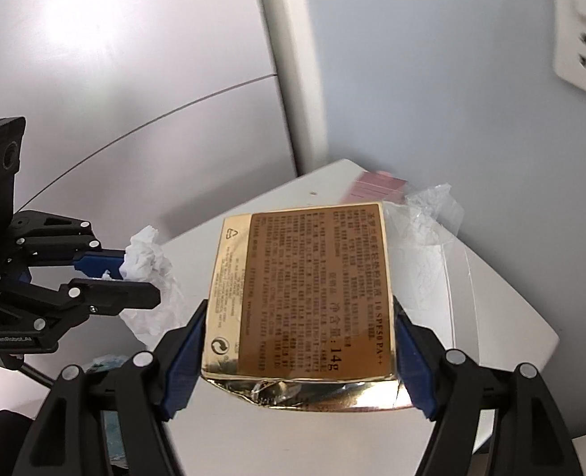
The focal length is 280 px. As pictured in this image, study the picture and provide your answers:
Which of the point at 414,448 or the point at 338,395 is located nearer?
the point at 338,395

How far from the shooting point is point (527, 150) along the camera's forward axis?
6.06 inches

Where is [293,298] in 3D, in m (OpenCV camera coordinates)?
(0.000, 0.023, 0.103)

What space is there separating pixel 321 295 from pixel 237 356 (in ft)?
0.128

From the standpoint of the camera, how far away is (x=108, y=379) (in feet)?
0.211

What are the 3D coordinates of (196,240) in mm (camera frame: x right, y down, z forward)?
(-126, 3, 346)

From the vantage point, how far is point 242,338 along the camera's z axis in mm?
96

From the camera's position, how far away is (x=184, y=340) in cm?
8.6

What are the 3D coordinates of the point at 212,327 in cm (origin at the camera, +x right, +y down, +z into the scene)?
(-3.1, 3.4, 9.9)

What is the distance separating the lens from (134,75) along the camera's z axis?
312mm

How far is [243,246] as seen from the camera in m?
0.117

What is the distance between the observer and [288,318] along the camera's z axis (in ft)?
0.325

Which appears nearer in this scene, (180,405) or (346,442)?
(180,405)

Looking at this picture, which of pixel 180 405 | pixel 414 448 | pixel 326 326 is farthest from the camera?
pixel 414 448

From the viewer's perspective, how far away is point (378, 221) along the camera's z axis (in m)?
0.113

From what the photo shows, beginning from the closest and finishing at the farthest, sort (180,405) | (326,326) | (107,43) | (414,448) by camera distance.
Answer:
(180,405) < (326,326) < (414,448) < (107,43)

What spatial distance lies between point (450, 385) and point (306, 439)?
14.0cm

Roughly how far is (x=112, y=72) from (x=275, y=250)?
1.314 ft

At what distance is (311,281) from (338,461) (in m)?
0.143

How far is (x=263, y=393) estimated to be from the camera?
0.091m

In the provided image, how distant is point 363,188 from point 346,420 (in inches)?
8.77

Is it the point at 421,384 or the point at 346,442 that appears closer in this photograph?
the point at 421,384
